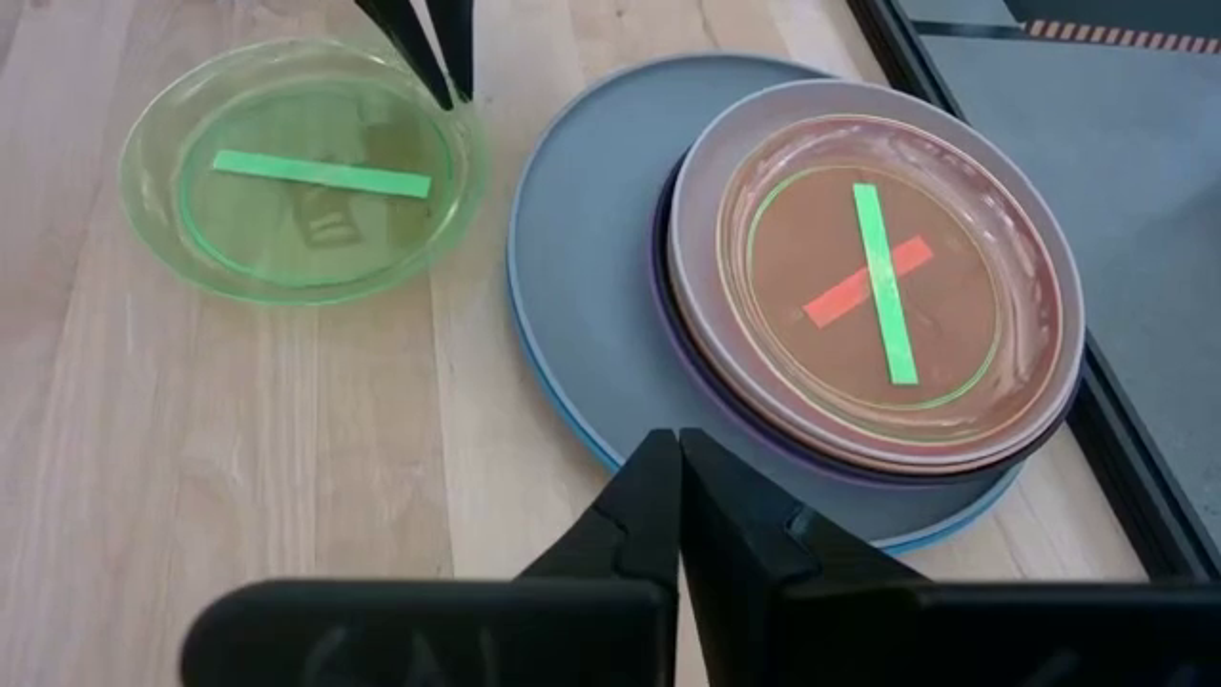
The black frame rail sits 39.1 cm from the camera.
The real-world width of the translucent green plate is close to 16.1 cm.
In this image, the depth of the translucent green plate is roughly 29.0 cm.
